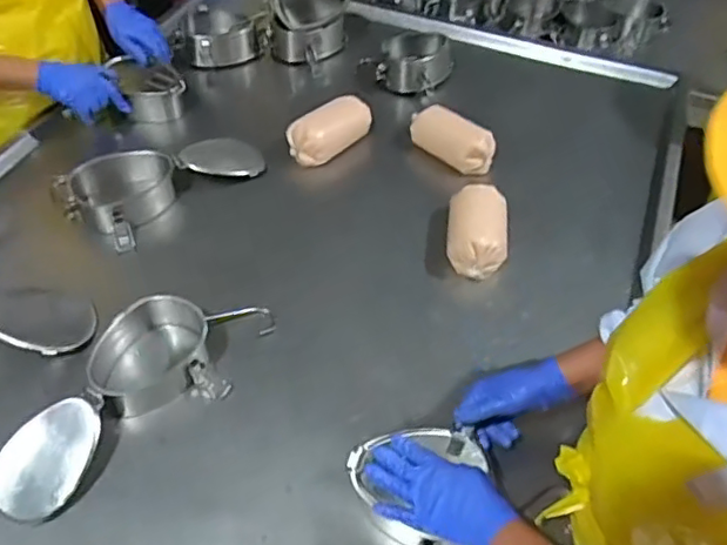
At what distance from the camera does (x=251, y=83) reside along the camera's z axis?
59.41 inches

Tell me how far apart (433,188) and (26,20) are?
0.738 meters

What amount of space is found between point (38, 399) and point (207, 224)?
1.367ft

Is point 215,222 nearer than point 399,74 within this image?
Yes

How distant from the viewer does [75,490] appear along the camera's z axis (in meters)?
0.821

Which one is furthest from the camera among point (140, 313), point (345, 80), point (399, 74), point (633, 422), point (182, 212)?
point (345, 80)

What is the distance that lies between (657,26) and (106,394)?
1443mm

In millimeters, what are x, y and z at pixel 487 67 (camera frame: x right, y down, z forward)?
(257, -422, 1404)

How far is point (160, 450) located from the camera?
0.867 metres

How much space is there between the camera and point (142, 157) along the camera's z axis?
1122 mm

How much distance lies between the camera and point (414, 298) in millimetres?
1047

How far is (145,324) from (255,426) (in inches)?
8.62

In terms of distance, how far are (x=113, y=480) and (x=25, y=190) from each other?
589 millimetres

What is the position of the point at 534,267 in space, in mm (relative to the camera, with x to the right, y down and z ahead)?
(267, -8, 1059)

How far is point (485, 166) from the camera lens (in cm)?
120.4

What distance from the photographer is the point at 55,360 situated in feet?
3.138

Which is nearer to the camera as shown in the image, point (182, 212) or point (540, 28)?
point (182, 212)

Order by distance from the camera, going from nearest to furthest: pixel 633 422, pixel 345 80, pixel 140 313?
pixel 633 422, pixel 140 313, pixel 345 80

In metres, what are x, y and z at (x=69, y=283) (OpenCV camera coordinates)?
(-0.486, 0.018, 1.167)

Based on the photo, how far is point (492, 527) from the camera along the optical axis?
27.30 inches

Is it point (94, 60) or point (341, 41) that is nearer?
point (94, 60)

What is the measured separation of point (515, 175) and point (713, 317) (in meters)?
0.808

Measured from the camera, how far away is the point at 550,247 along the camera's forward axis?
107.2 cm
